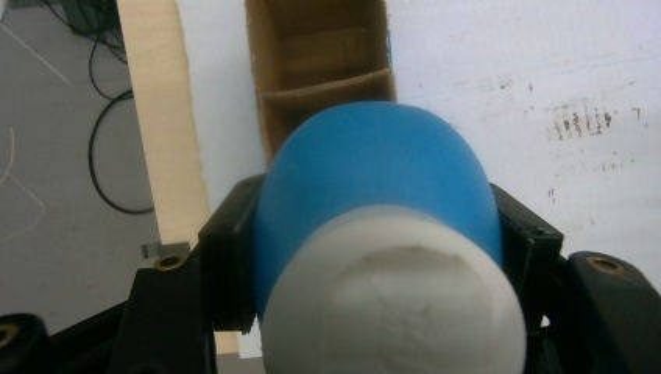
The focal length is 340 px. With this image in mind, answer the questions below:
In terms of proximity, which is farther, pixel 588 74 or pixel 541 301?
pixel 588 74

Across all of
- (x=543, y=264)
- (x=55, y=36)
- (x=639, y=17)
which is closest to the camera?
(x=543, y=264)

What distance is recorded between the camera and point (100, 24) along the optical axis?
1092mm

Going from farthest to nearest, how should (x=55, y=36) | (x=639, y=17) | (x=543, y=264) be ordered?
(x=55, y=36), (x=639, y=17), (x=543, y=264)

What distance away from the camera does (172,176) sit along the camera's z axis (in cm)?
44.7

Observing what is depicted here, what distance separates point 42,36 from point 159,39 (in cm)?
105.3

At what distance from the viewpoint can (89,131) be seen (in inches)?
44.26

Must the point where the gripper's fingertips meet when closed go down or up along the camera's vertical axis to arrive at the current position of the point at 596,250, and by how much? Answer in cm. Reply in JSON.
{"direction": "down", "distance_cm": 6.7}

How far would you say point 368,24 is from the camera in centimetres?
33.6

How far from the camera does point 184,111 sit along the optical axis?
1.426 ft

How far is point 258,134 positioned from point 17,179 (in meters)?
1.226

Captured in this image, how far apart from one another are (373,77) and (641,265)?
0.411m

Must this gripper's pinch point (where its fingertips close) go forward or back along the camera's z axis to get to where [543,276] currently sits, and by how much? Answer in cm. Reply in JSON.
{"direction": "back", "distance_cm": 3.8}

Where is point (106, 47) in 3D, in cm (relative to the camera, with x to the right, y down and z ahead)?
(-73.4, -45.9, 109.9)

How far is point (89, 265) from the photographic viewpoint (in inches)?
45.81

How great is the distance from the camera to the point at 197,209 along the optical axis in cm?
44.7

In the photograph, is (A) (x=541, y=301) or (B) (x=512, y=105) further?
(B) (x=512, y=105)

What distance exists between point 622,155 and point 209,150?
49.5 centimetres

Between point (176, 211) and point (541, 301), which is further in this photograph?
point (176, 211)

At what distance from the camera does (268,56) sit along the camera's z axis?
12.18 inches

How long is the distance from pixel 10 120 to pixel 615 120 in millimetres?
1610

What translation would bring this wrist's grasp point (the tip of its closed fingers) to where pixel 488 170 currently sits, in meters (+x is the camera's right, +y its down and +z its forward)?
(0.178, -0.027, 0.287)

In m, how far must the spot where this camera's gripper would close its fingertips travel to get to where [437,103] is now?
0.325

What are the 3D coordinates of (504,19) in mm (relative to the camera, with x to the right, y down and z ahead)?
(199, -193, 386)

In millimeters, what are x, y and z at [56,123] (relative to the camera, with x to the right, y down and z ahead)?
(-923, -214, 1130)

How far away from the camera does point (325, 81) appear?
403mm
